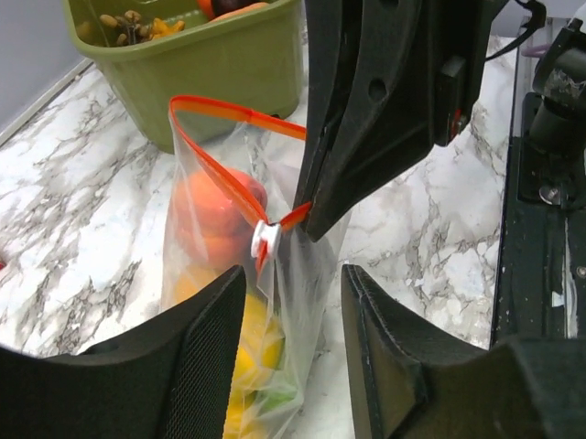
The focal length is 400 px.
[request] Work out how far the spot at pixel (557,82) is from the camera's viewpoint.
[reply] 394 millimetres
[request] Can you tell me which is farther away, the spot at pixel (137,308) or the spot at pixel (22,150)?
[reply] the spot at pixel (22,150)
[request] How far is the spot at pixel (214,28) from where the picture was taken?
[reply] 420 millimetres
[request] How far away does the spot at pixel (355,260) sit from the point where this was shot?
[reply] 423 millimetres
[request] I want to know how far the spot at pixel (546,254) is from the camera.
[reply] 398 millimetres
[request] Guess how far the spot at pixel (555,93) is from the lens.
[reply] 402 millimetres
